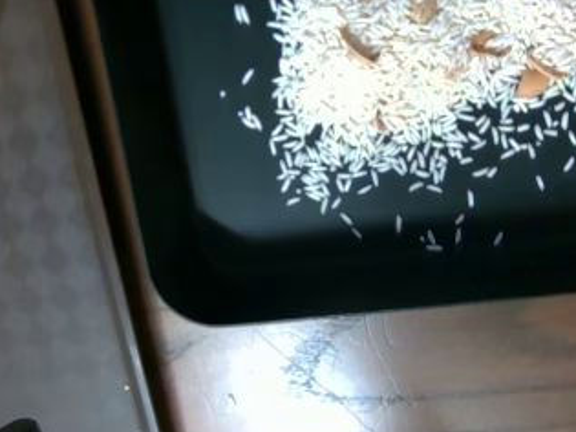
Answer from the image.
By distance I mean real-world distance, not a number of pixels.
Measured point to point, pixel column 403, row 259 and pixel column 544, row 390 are 9.2 cm apart.
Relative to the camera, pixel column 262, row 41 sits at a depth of 23.8 cm.
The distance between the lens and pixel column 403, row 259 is 25.0 cm.
